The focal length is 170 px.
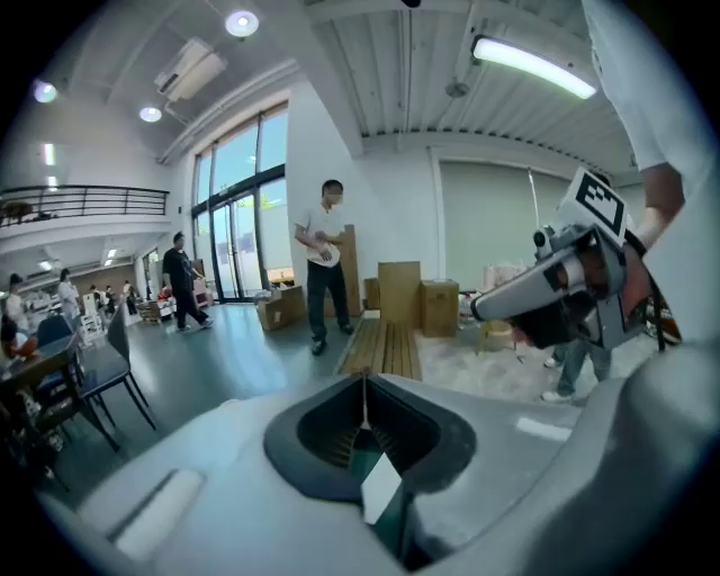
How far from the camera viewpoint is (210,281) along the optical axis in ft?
11.02

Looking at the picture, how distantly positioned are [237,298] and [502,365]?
466.8 cm

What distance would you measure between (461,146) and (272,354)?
3.55 m

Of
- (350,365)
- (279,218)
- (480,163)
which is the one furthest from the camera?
(279,218)

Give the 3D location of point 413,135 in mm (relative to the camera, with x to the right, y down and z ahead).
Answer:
(707, -2150, 1836)

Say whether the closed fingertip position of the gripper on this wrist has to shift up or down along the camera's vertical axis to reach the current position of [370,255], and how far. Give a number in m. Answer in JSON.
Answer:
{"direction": "up", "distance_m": 0.538}

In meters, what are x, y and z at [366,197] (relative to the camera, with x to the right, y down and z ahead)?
(0.050, -1.306, 2.232)

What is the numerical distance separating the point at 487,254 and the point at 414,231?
1.21m

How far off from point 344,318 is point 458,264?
1.83m

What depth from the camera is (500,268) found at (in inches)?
52.31

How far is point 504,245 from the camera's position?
2123mm

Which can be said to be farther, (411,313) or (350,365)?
(411,313)

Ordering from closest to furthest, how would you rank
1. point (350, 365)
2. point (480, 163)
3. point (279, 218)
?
point (350, 365)
point (480, 163)
point (279, 218)

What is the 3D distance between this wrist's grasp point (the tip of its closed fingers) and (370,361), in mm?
1426

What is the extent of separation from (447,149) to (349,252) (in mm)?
2084

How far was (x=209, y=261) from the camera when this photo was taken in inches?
128.15

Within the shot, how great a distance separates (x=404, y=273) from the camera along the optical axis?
91.90 inches

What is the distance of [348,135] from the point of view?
5.249ft

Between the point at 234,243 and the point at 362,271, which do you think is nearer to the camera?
the point at 362,271

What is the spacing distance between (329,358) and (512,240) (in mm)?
3012

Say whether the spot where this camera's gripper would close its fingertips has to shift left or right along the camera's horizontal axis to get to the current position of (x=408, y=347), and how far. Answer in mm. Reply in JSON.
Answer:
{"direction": "right", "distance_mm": 491}

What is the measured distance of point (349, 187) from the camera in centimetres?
222.9

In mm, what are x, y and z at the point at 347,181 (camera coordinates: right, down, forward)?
(-225, -1563, 2213)

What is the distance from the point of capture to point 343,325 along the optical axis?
1846 millimetres

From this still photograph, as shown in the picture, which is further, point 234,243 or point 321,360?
point 234,243

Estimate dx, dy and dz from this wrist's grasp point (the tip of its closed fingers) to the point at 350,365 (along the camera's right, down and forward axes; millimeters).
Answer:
(-112, 596, 1278)

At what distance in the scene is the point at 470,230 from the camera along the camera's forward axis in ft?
7.20
